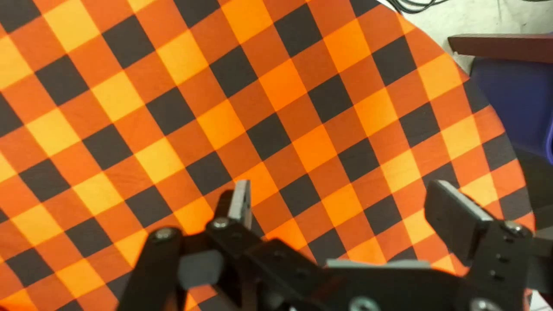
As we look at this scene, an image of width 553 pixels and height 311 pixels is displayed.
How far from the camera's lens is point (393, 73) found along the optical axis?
34.3cm

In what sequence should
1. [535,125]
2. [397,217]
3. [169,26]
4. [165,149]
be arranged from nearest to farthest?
[169,26], [165,149], [397,217], [535,125]

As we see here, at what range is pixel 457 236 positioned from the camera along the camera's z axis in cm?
13.4

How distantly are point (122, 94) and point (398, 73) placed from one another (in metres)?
0.294

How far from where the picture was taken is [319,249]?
1.290 feet

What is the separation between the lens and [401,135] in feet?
1.185

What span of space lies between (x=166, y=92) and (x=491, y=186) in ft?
1.287

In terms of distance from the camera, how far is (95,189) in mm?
356

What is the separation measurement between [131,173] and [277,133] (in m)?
0.169

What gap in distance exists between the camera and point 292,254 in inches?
3.65

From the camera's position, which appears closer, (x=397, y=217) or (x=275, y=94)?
(x=275, y=94)

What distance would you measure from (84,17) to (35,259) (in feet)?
0.921

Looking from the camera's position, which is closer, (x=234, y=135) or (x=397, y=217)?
(x=234, y=135)

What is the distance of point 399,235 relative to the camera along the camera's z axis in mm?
395

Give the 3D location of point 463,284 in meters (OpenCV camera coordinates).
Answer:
(0.047, 0.032, 0.080)

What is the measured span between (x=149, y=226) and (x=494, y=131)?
1.361 ft

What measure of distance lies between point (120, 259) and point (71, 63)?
8.91 inches

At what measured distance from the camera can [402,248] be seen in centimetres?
40.0

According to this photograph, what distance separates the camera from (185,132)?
34.6cm

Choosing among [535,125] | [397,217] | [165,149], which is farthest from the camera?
[535,125]

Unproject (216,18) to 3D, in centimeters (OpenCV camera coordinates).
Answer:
(-6.2, -13.9, 31.9)

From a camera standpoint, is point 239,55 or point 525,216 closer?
point 239,55

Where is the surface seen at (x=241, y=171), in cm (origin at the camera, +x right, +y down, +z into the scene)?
(-4.1, 1.6, 36.1)
